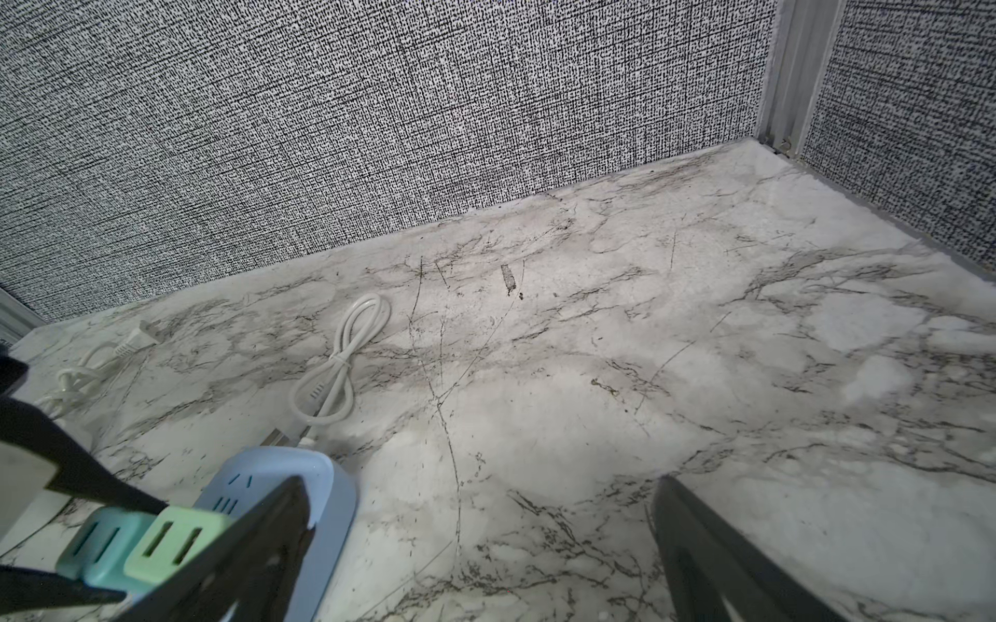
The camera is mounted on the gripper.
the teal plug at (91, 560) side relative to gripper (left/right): left
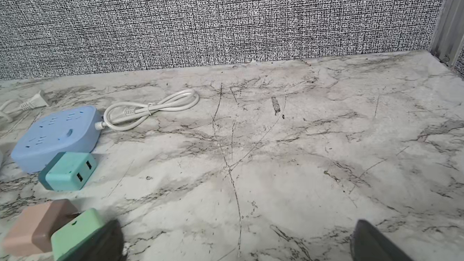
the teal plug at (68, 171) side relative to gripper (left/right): left
